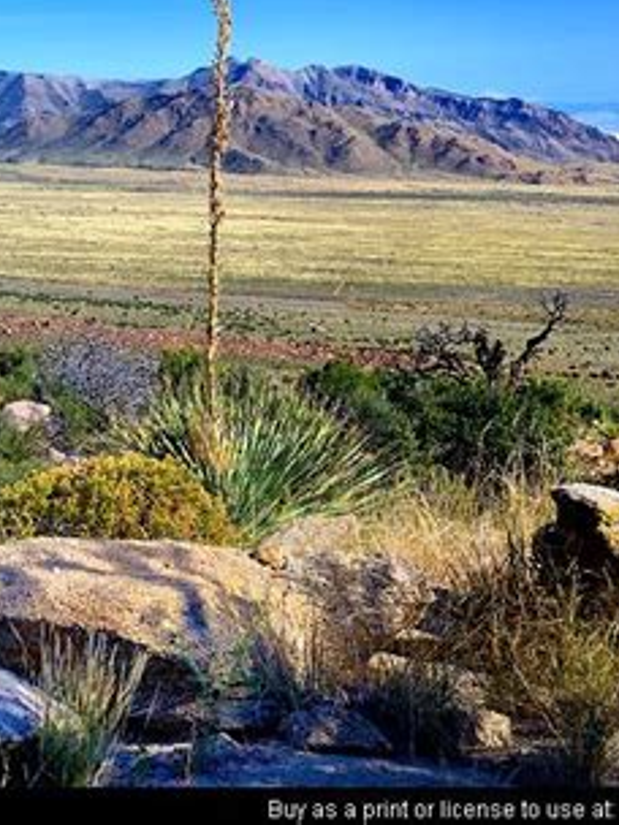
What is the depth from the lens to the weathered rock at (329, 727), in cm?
489.5
